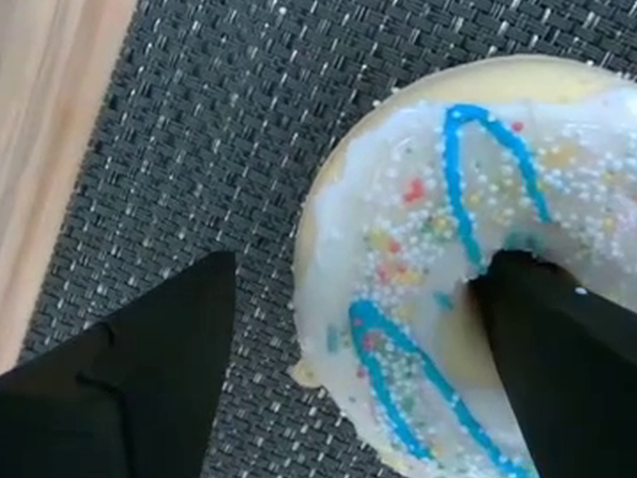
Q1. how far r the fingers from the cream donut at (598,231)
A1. 0.04 m

